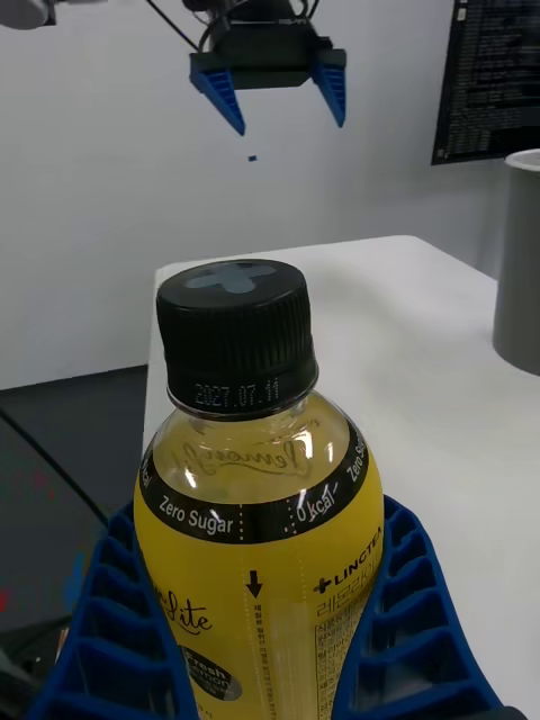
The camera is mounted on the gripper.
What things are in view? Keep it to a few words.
Bottle, white table, gray container, blue grippers, dark screen
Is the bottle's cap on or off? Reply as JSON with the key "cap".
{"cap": "on"}
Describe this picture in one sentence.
Blue gripper fingers hold a yellow drink bottle with a black cap near a white table, with another blue-fingered gripper in the background.
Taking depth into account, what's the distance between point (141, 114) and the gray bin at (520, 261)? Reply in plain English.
145 centimeters or so.
